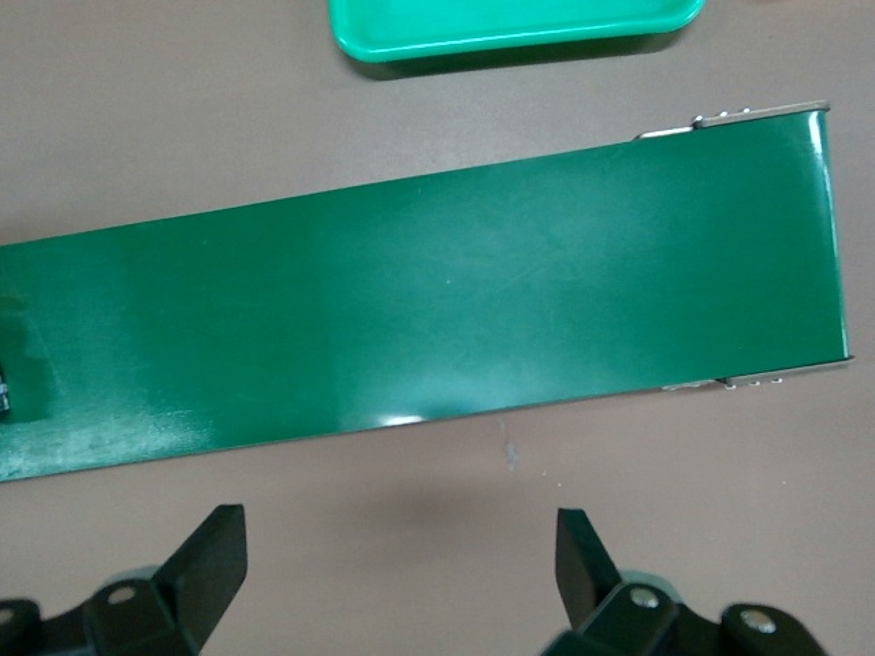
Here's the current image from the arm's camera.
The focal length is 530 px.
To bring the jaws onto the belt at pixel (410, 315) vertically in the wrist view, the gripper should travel 5 centimeters up.
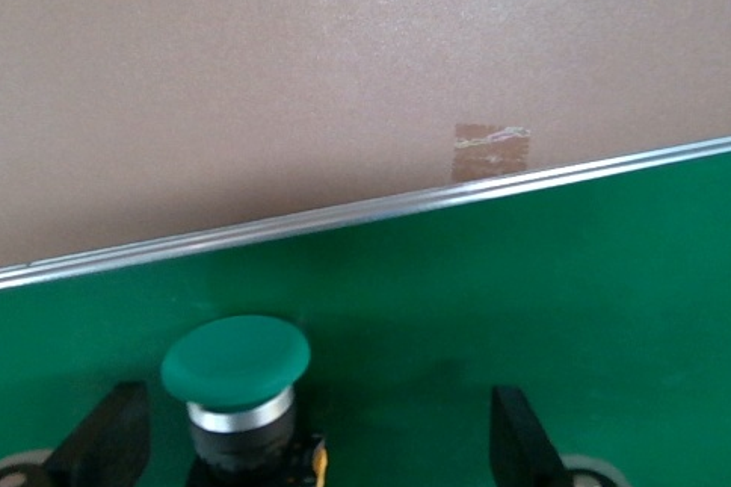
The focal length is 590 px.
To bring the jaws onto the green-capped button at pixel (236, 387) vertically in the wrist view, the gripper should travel 1 centimeter up.
